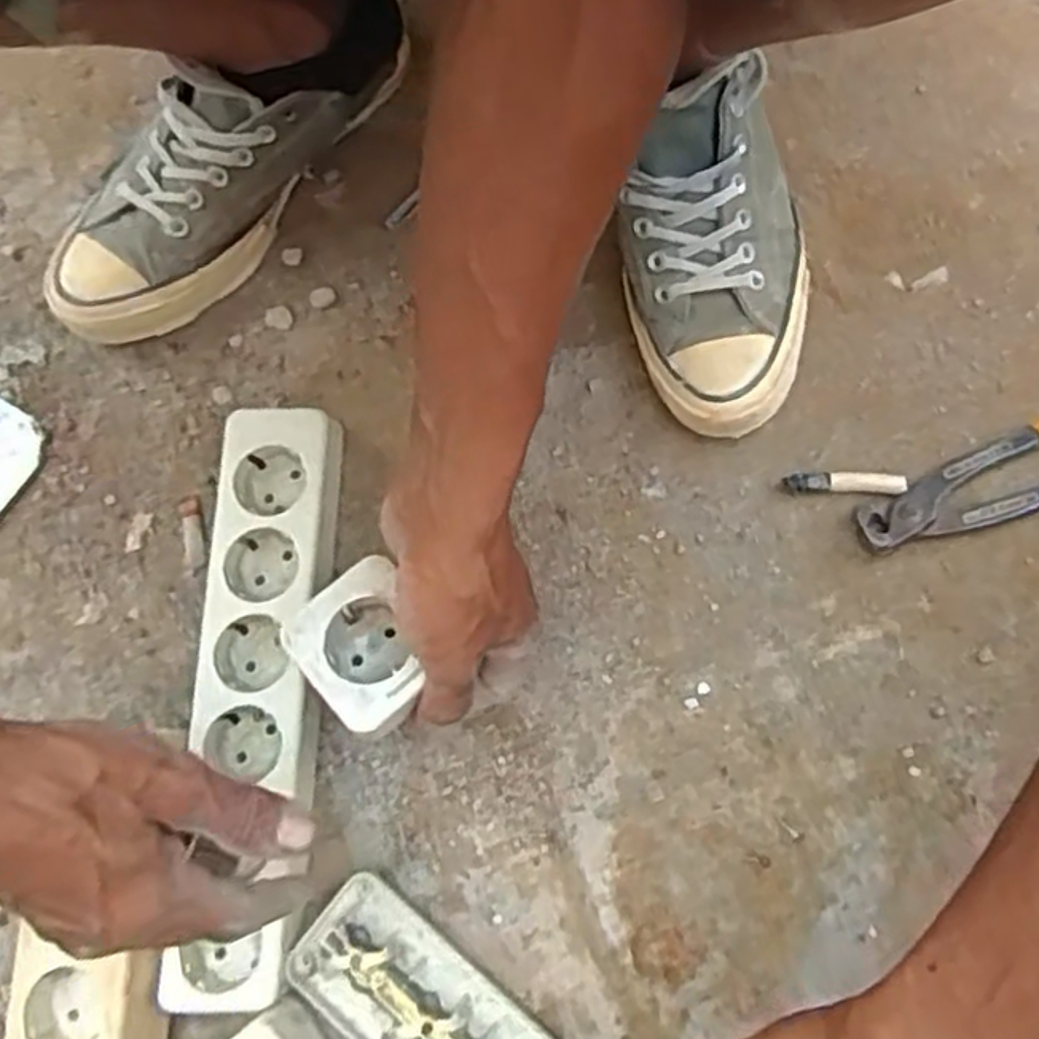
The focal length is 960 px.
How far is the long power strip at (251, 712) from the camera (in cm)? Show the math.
Edges: (291, 407), (220, 1016)
Physical span ≈ 31.5 cm
Span in pixels = sqrt((291 - 220)^2 + (1016 - 407)^2) = 613 px
Distance = focal length * physical span / span in pixels = 960 * 31.5 / 613 = 49.3 cm
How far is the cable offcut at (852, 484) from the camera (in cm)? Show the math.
Edges: (780, 482), (908, 485)
Physical span ≈ 6.9 cm
Span in pixels = sqrt((908 - 780)^2 + (485 - 482)^2) = 128 px
Distance = focal length * physical span / span in pixels = 960 * 6.9 / 128 = 51.8 cm
